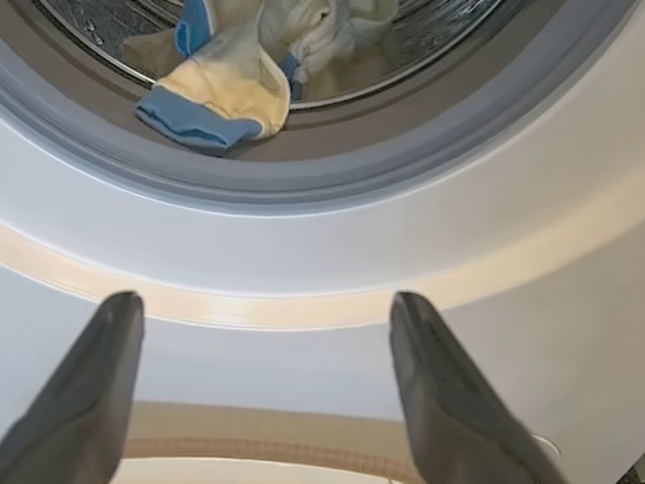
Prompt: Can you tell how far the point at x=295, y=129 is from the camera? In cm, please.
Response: about 35.3 cm

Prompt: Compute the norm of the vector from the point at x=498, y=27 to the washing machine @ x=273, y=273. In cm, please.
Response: about 17.9 cm

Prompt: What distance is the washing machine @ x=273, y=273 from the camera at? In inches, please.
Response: about 14.8 in

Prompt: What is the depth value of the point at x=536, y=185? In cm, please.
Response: about 32.9 cm

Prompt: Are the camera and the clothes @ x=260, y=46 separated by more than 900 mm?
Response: nope

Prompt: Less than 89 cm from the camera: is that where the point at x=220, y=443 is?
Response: yep

